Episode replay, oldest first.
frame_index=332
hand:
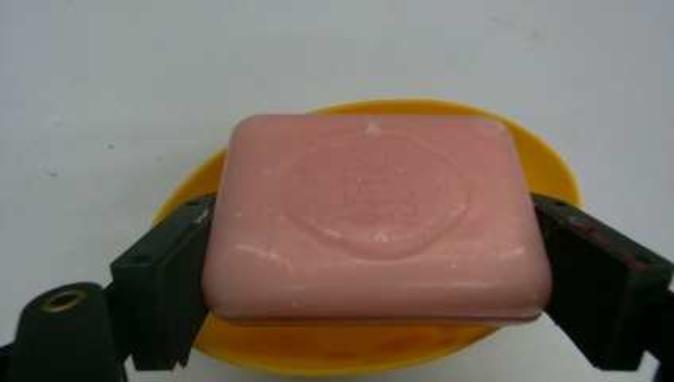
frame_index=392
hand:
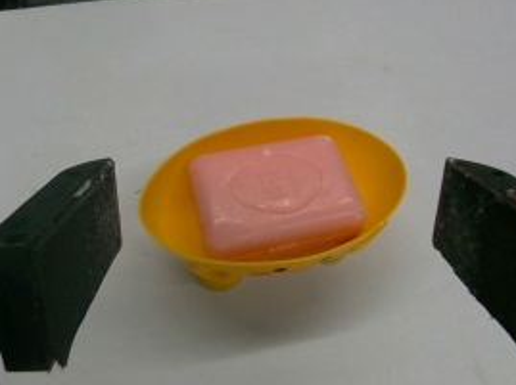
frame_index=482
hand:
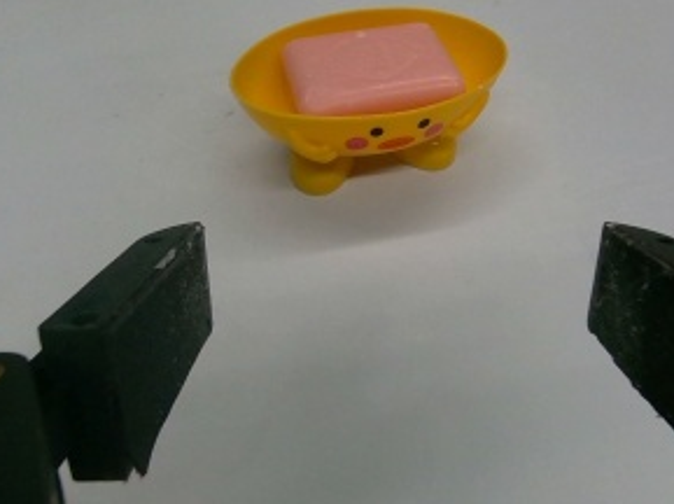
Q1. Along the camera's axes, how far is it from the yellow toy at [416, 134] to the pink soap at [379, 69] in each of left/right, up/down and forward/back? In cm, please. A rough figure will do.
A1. 2 centimeters to the left, 3 centimeters up, 0 centimeters forward

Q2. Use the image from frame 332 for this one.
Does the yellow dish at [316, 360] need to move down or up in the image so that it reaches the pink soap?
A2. up

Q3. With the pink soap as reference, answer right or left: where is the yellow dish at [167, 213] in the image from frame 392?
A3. left

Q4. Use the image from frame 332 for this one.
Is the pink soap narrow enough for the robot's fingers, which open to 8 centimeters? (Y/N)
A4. Y

